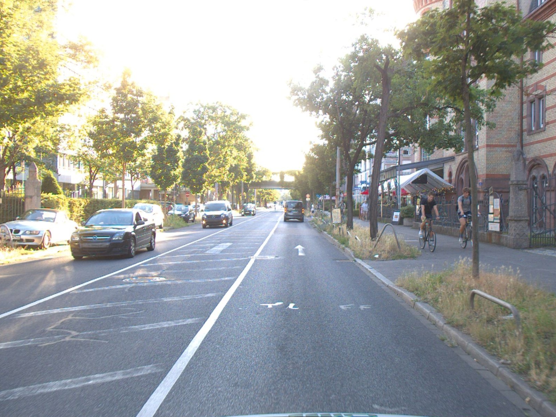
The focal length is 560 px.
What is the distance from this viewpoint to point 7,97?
17142mm

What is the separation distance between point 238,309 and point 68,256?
11.0 meters

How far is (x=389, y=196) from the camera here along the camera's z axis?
3998 centimetres

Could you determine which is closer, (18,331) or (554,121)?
(18,331)

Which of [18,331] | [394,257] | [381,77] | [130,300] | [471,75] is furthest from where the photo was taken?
[381,77]

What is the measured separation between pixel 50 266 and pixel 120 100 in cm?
1724

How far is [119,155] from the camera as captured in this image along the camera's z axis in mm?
29660

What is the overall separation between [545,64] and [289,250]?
11550 millimetres

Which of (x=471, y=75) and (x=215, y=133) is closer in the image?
(x=471, y=75)

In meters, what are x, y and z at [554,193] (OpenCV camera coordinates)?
(13.61, -0.73, 27.06)

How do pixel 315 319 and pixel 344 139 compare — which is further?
pixel 344 139

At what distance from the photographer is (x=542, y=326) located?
6.04 meters

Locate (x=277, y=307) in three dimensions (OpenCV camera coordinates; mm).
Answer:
(2, 1427, 8548)

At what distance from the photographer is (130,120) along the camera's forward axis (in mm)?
30219

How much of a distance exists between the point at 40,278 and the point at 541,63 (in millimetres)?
10929

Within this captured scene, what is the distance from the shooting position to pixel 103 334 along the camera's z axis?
657 centimetres

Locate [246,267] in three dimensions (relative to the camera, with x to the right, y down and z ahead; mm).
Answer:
(-774, 1388, 13867)

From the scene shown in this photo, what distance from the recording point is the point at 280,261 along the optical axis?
15750 millimetres

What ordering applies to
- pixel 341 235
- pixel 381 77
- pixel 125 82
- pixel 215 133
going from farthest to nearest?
pixel 215 133
pixel 125 82
pixel 341 235
pixel 381 77

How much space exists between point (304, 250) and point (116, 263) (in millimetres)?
7352

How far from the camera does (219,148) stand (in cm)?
6919

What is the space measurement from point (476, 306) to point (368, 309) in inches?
68.3

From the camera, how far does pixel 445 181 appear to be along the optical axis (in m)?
39.2
